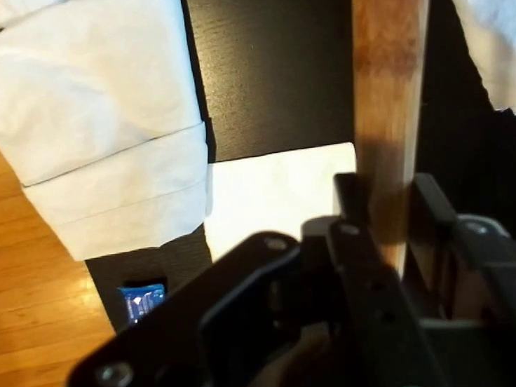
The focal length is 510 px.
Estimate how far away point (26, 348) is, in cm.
151.8
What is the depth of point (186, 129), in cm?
48.1
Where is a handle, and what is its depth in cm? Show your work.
Location: (390, 34)
Edge pixels: (353, 81), (422, 80)
Apparent span = √((422 - 353)² + (81 - 80)²) = 69 px
Physical span ≈ 1.9 cm
Depth = focal length · physical span / apparent span = 510 · 1.9 / 69 = 14.0 cm
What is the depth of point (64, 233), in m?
0.510
